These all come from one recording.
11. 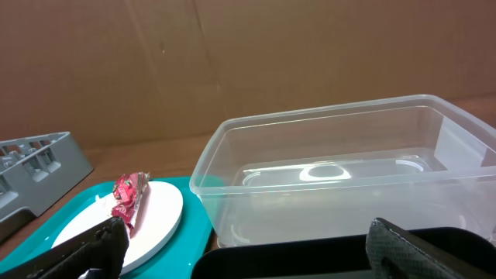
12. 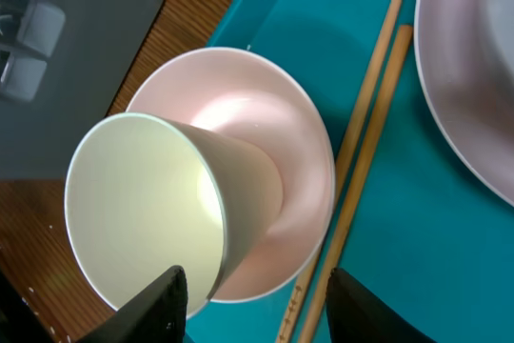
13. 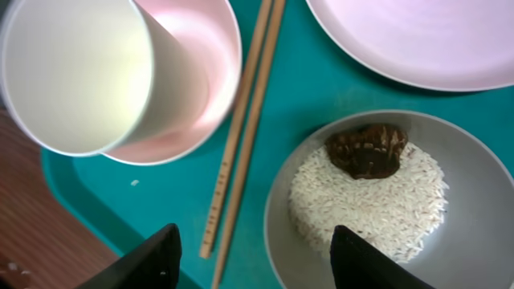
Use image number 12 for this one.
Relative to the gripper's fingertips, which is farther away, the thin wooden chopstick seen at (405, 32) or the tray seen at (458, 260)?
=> thin wooden chopstick
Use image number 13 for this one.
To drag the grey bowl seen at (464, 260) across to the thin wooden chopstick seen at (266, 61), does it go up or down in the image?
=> up
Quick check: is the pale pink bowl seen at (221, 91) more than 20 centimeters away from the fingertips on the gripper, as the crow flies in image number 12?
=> nope
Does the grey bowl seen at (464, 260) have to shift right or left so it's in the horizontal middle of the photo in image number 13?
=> left
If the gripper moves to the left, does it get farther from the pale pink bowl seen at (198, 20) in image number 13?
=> nope
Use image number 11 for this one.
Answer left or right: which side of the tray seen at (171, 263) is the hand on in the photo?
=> right
